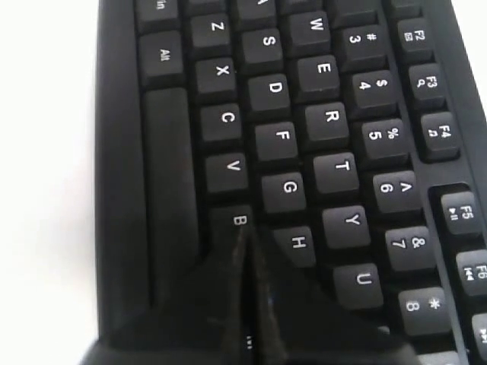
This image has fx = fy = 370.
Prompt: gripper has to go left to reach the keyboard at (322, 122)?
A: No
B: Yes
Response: A

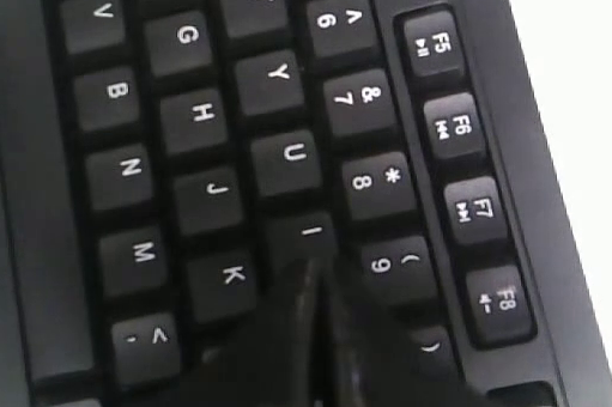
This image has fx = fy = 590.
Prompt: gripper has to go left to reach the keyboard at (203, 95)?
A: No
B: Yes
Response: B

